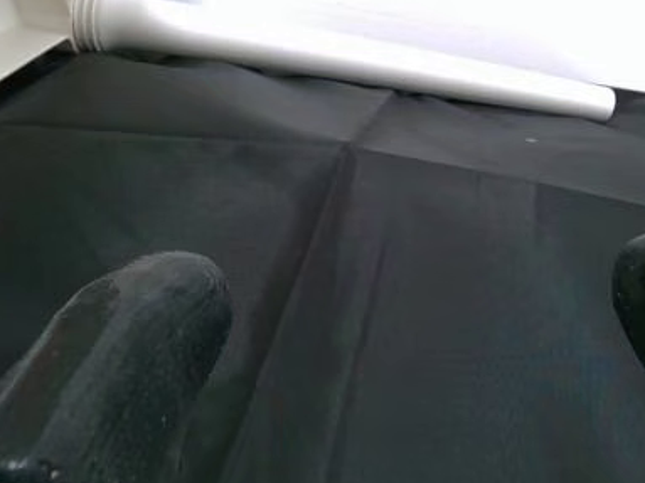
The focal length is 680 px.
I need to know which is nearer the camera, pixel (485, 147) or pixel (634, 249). pixel (634, 249)
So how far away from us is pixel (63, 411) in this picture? 6.4 cm
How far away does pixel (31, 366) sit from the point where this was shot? 7.2 cm
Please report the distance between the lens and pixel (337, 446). 17.5 cm
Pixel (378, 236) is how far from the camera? 27.4 cm
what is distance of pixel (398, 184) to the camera 32.1 cm
